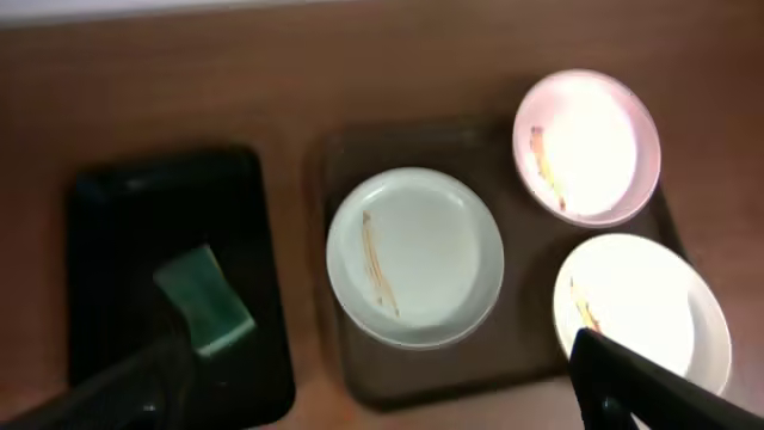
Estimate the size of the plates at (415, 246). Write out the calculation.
Real size ≈ 19.6 cm
Opposite edges: (415, 167), (415, 349)
Size in the image = 349 − 167 = 182 px
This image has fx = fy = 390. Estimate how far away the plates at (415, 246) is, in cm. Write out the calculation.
Depth = focal length × real size ÷ size in the image = 390 × 19.6 ÷ 182 = 42.0 cm
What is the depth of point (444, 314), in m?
0.414
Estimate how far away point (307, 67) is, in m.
0.494
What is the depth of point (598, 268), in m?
0.434
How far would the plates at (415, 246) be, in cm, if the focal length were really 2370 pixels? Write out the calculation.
Depth = focal length × real size ÷ size in the image = 2370 × 19.6 ÷ 182 = 255.2 cm
